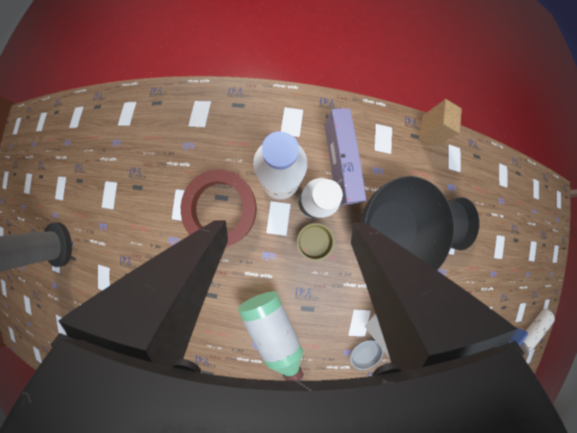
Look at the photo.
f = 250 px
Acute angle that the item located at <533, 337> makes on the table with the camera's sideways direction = 28°
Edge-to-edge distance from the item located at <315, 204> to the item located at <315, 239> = 7 mm
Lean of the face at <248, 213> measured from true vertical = 90°
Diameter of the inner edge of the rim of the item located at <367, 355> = 54 mm
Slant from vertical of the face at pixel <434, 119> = 0°
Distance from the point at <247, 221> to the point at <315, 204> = 122 mm
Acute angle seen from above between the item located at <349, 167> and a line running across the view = 83°
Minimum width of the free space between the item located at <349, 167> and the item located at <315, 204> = 12 mm
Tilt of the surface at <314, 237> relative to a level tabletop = 0°
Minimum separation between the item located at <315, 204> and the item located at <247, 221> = 60 mm
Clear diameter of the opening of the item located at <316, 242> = 48 mm
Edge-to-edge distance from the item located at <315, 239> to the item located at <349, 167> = 36 mm
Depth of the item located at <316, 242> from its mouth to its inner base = 15 mm
